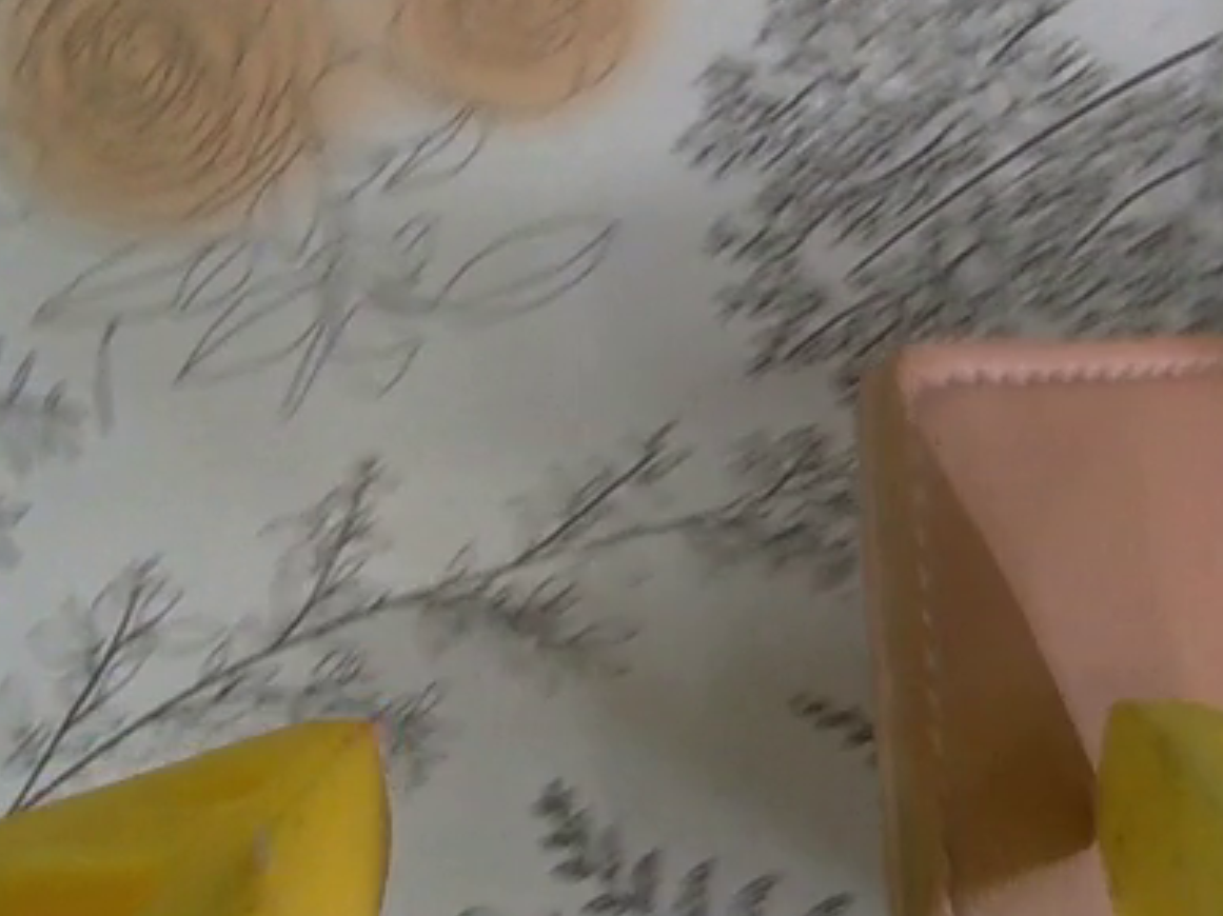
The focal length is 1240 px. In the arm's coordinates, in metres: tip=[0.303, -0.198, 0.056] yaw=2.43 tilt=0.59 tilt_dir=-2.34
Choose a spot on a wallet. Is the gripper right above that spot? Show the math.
Wallet: pixel (1104, 522)
Going straight down, the gripper lands at: (726, 688)
Gap right in the picture: about 0.035 m
Gap up in the picture: about 0.017 m
Picture right, in the arm's axes = (cos(yaw), sin(yaw)) = (cos(2.43), sin(2.43)) = (-0.757, 0.653)
Picture up, in the arm's axes = (-sin(yaw), cos(yaw)) = (-0.653, -0.757)
Move = gap right * picture right + gap up * picture up = 0.035 * (-0.757, 0.653) + 0.017 * (-0.653, -0.757) = (-0.038, 0.010) m
Target = tip + move = (0.303, -0.198) + (-0.038, 0.010) = (0.265, -0.188) m
Distance to move = sqrt((-0.038)^2 + 0.010^2) = 0.039 m
Lined up (within 0.02 m)? 0.039 >= 0.02, so no
